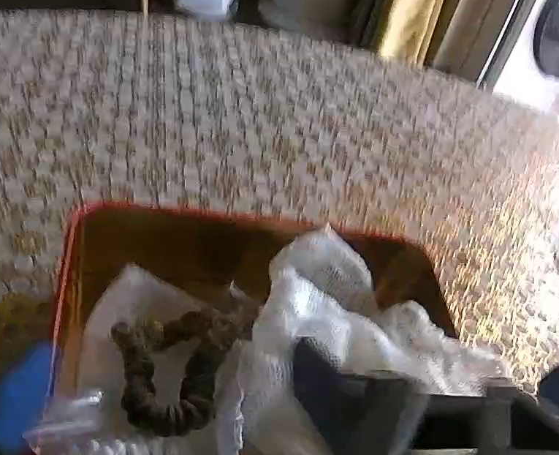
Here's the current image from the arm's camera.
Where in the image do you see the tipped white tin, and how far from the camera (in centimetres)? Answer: I don't see the tipped white tin anywhere in the frame.
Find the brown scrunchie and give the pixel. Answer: (x=171, y=374)
